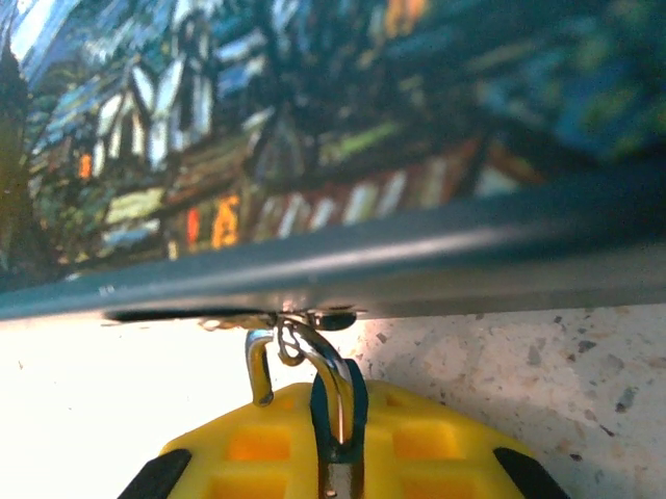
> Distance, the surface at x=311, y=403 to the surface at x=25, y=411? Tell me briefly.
Estimated: 205 mm.
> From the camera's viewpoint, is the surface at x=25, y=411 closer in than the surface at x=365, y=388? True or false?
False.
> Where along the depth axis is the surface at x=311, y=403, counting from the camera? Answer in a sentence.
I'd estimate 80 mm.
